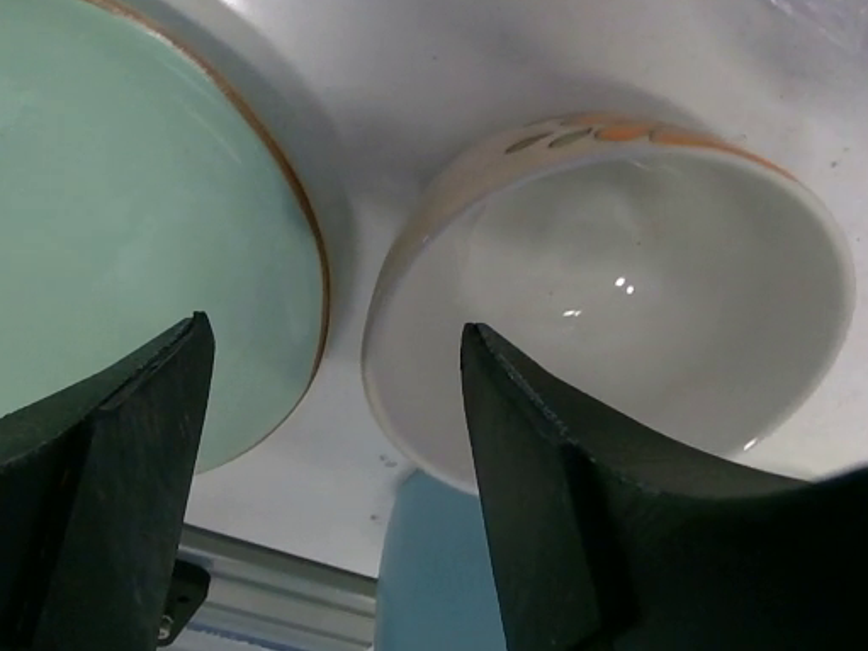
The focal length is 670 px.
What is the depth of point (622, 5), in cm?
17.5
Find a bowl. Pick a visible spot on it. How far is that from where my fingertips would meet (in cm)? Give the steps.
Where the fingertips would meet: at (334, 333), depth ≈ 14.9 cm
Bowl: at (656, 262), depth ≈ 22.1 cm
Forward = object depth - fingertip depth = 22.1 - 14.9 = 7.2 cm
Right of the fingertips ≈ 10.5 cm
Down from the fingertips ≈ -1.5 cm
Distance = √(forward² + right² + down²) = √(7.2² + 10.5² + (-1.5)²) = 12.8 cm
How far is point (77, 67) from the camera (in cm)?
17.3
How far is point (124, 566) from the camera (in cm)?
9.8
